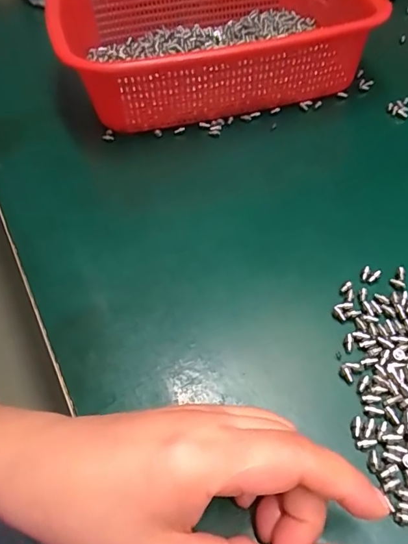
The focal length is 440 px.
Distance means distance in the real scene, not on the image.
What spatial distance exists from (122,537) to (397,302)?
196 mm

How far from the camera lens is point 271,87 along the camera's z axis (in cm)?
38.2

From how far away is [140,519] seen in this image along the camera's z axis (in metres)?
0.157

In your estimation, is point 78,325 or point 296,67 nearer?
point 78,325

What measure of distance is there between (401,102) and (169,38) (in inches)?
9.23

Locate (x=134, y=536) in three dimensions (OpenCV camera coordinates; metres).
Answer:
(-0.025, 0.095, 0.157)

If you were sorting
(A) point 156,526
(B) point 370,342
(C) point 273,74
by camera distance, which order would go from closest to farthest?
(A) point 156,526, (B) point 370,342, (C) point 273,74

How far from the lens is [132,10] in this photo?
0.473m

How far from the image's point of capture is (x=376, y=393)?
0.229m

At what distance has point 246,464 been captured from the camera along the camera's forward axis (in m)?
0.157

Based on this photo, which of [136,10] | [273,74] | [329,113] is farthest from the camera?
[136,10]

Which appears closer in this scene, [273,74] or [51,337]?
[51,337]

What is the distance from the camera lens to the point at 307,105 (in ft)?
1.338

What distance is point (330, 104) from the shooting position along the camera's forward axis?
412 millimetres

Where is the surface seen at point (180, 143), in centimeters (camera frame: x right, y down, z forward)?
(-2.1, -11.6, 39.8)

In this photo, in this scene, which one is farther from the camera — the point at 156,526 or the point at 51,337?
the point at 51,337

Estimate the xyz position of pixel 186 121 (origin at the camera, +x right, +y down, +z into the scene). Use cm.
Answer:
(-1.5, -13.3, 38.7)

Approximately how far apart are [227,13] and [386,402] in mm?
458

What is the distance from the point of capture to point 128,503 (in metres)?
0.158

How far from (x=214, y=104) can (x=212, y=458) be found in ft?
1.017

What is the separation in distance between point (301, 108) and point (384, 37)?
0.168 meters

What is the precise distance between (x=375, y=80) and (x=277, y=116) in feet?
0.364

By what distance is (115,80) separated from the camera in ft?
1.112
